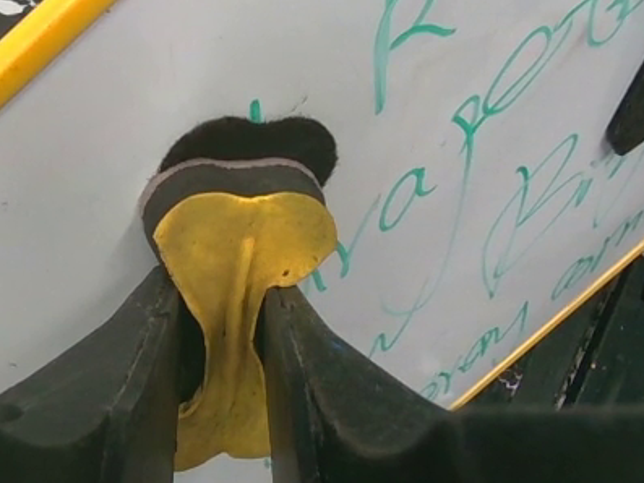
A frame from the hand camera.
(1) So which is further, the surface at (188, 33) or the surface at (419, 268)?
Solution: That would be the surface at (419, 268).
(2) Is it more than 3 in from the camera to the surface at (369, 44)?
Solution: yes
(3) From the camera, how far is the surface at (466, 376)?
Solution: Maybe 12.4 in.
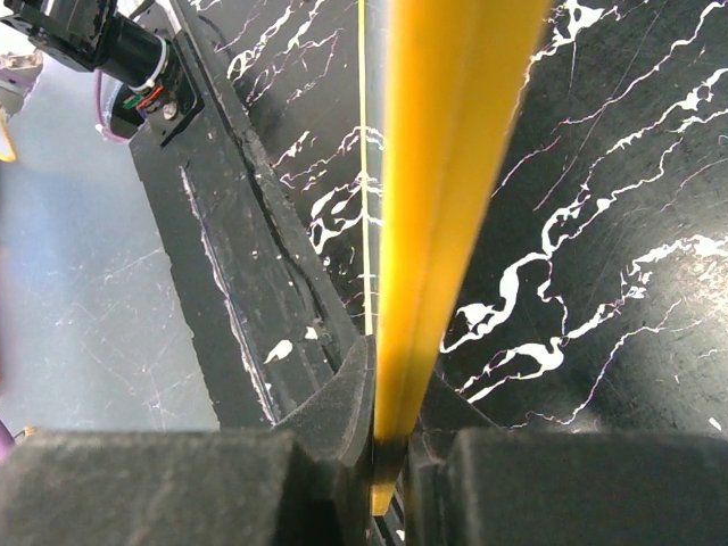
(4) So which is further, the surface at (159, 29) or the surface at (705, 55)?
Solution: That would be the surface at (159, 29).
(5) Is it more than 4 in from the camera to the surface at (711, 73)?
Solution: yes
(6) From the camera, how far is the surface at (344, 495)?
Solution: Maybe 1.9 in.
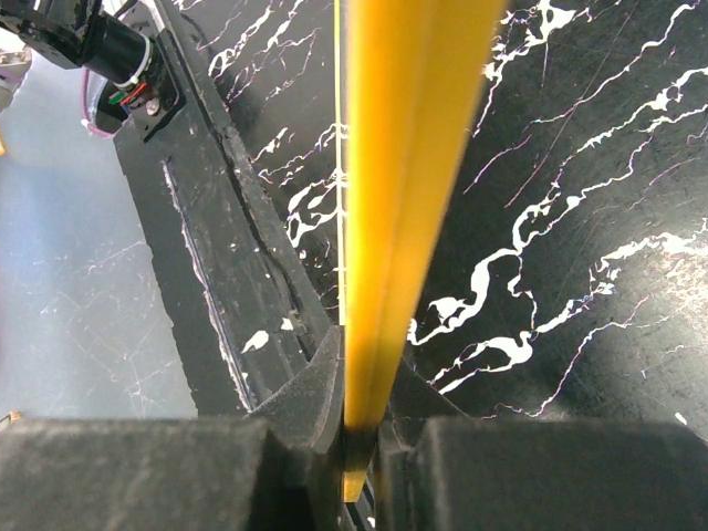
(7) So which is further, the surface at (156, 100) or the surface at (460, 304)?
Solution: That would be the surface at (156, 100).
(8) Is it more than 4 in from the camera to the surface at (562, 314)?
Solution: yes
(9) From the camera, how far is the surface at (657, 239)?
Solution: Maybe 9.6 in.
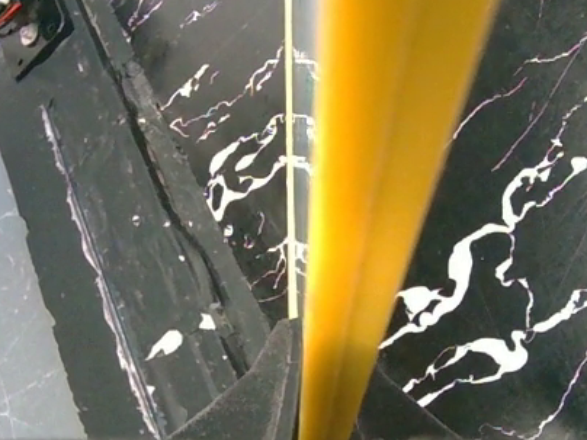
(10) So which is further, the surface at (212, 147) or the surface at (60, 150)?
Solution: That would be the surface at (60, 150).
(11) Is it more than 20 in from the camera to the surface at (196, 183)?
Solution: no
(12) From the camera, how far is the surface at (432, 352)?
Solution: Maybe 11.6 in.
